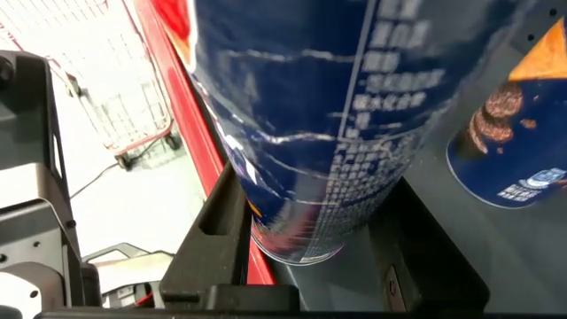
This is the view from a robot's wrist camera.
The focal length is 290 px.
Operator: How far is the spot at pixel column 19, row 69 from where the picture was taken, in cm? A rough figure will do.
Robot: around 43 cm
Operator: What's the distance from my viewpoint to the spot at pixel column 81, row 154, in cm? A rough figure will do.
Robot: around 115 cm
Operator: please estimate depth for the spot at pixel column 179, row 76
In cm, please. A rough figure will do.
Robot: around 25 cm
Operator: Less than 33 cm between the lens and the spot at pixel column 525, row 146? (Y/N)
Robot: Y
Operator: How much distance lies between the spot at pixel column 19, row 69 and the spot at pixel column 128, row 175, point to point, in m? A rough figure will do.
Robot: around 0.72 m
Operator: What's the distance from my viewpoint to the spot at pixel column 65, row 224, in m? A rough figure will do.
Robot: around 0.35 m
